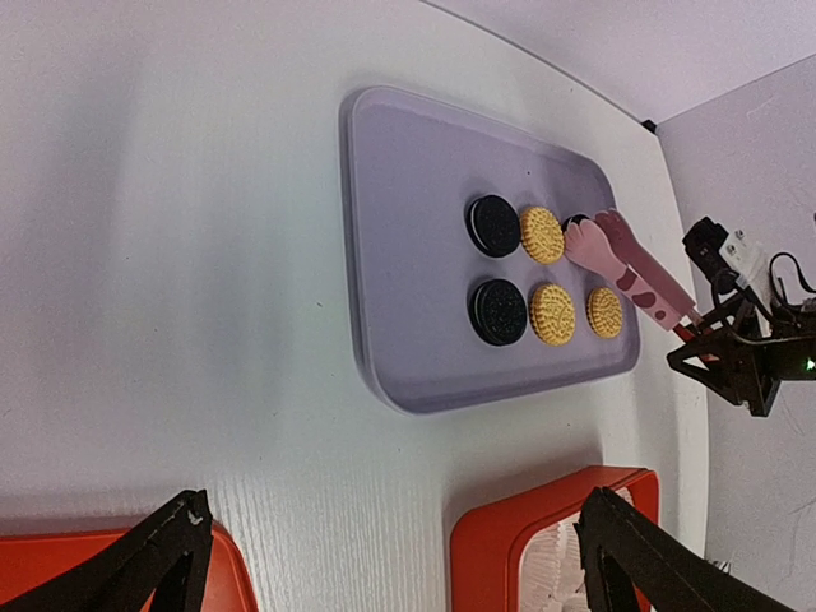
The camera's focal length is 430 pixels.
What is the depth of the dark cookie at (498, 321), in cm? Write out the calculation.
Actual size ~ 4.5 cm
Opposite edges: (498, 279), (498, 344)
Size in pixels = 344 - 279 = 65 px
Depth = focal length * actual size / size in pixels = 430 * 4.5 / 65 = 29.8 cm
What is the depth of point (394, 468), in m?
0.24
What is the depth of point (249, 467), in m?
0.20
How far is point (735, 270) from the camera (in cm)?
23.9
